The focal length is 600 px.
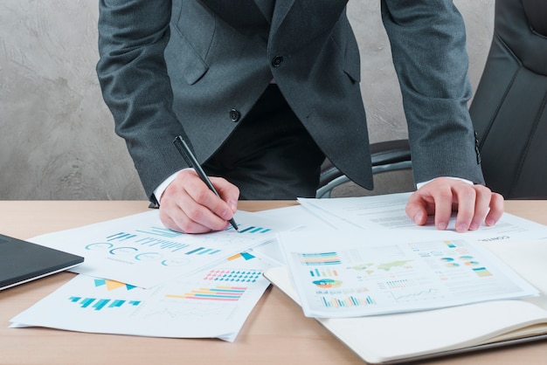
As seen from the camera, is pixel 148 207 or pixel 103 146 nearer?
pixel 148 207

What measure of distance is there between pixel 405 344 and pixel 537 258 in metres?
0.30

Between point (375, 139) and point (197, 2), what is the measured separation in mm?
871

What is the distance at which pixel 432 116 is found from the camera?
1.07m

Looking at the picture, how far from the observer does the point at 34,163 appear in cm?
210

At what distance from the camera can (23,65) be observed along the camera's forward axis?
200 centimetres

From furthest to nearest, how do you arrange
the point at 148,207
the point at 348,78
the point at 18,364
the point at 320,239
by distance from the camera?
the point at 348,78, the point at 148,207, the point at 320,239, the point at 18,364

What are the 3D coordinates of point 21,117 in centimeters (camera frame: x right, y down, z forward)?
(-85, -22, 204)

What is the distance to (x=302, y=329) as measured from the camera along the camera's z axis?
0.56m

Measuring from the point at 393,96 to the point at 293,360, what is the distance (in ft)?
5.05

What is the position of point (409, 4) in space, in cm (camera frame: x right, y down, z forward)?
(27, -35, 118)

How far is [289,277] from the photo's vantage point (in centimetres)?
65

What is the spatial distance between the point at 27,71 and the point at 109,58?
3.46 ft

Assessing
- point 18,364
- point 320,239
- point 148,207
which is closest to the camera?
point 18,364

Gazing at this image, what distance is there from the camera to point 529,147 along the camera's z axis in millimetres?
1393

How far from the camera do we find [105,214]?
1009 millimetres

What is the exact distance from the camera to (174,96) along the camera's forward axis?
4.50ft

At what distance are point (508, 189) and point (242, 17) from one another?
28.8 inches

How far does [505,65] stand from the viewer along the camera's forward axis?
4.87 feet

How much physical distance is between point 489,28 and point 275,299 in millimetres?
1529

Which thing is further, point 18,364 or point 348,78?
point 348,78

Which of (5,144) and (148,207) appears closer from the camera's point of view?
(148,207)

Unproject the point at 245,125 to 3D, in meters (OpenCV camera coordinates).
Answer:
(-0.06, -0.13, 1.38)
